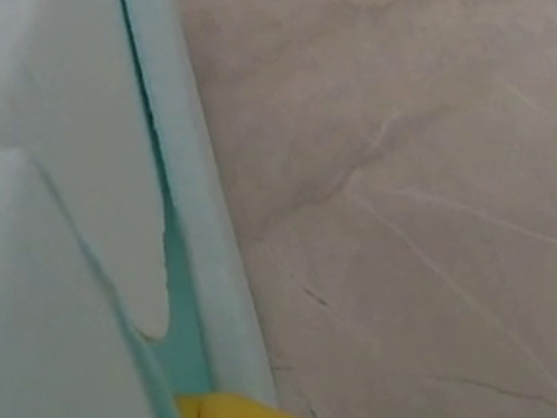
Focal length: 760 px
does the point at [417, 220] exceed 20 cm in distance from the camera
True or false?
False.

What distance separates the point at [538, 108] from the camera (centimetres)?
I'd estimate 15.3 cm.

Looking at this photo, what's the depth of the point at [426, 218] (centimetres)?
Maybe 14.8 cm.

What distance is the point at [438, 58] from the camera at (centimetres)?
It's 15.8 cm away.

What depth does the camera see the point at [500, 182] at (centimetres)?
14.9 cm.

